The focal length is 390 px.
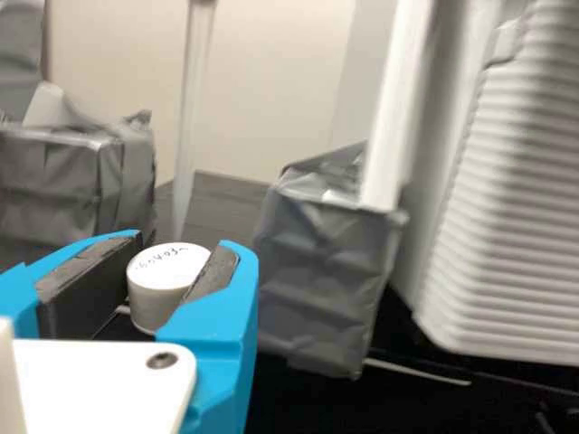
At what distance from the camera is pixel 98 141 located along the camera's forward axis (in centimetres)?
28.0

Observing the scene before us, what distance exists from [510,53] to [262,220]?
0.159 meters

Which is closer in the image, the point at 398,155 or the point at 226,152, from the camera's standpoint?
the point at 398,155

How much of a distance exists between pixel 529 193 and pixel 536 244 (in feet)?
0.096

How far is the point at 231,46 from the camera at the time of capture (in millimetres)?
718

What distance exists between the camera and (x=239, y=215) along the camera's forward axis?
551 mm

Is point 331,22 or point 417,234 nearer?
point 417,234

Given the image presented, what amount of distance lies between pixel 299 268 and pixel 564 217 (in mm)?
147

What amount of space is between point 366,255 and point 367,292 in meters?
0.025

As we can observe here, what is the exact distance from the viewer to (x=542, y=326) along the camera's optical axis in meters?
0.227

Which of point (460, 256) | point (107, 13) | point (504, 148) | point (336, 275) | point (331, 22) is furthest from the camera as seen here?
point (107, 13)

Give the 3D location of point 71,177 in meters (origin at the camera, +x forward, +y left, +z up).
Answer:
(0.277, 0.151, 0.028)

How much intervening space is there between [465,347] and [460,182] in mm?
95

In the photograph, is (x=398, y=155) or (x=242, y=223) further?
(x=242, y=223)

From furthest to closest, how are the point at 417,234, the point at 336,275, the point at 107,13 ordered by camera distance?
the point at 107,13 > the point at 417,234 > the point at 336,275

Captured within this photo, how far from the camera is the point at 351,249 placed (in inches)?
9.47

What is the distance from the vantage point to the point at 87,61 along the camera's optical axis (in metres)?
0.775

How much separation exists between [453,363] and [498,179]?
0.509 ft

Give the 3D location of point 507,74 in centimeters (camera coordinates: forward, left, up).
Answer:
(20.4, -11.1, 7.3)

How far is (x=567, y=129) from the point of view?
0.196m

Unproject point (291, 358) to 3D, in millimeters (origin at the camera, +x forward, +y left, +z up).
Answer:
(273, -2, -97)

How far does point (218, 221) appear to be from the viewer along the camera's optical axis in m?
0.507

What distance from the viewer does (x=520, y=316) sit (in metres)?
0.223
